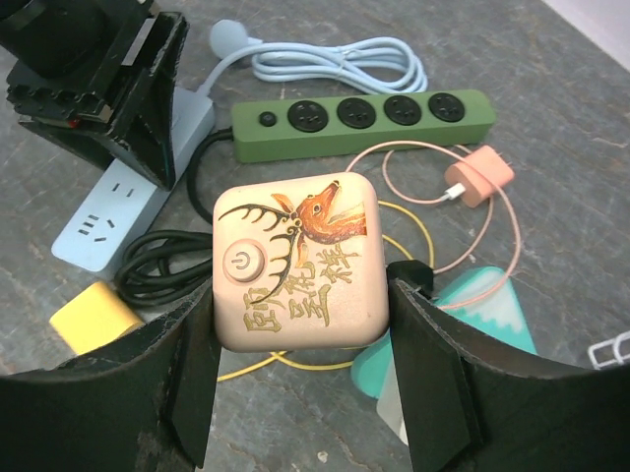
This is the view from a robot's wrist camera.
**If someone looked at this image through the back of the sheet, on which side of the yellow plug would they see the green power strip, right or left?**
left

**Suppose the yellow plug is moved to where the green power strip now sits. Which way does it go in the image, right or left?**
right

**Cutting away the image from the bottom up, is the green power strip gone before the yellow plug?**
no

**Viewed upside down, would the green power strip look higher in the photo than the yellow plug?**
no

